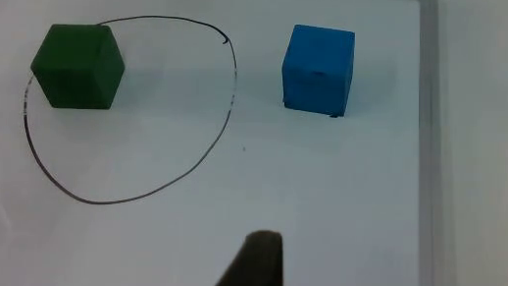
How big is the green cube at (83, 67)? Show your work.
Physical size ≈ 7.6 cm
Edge pixels: (30, 67), (124, 67)
Apparent size = 124 - 30 = 94 px
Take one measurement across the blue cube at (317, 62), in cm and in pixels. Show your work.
Physical size ≈ 6.7 cm
Edge pixels: (311, 111), (323, 27)
Apparent size = sqrt((323 - 311)^2 + (111 - 27)^2) = 85 px
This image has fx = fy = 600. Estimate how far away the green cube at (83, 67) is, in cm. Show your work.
Distance = focal length * physical size / apparent size = 600 * 7.6 / 94 = 48.5 cm
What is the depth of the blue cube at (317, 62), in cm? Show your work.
Distance = focal length * physical size / apparent size = 600 * 6.7 / 85 = 47.3 cm
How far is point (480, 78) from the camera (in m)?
0.51
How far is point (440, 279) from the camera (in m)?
0.39
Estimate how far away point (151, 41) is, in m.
0.55
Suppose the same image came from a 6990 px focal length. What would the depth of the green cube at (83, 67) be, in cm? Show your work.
Distance = focal length * physical size / apparent size = 6990 * 7.6 / 94 = 565.1 cm
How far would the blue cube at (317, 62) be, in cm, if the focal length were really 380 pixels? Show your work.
Distance = focal length * physical size / apparent size = 380 * 6.7 / 85 = 30.0 cm
